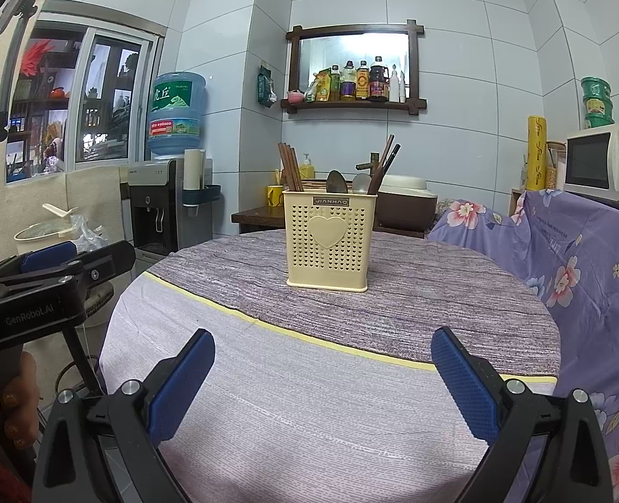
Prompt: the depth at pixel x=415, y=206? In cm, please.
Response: about 84.8 cm

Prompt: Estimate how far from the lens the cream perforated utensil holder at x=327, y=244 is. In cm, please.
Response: about 41.2 cm

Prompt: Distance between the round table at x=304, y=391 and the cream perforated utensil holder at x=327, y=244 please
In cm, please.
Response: about 23.7 cm

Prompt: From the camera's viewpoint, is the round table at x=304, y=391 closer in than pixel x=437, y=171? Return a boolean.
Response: true

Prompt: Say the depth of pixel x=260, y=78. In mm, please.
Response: about 1108 mm

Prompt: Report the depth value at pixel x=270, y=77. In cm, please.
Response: about 116.8 cm

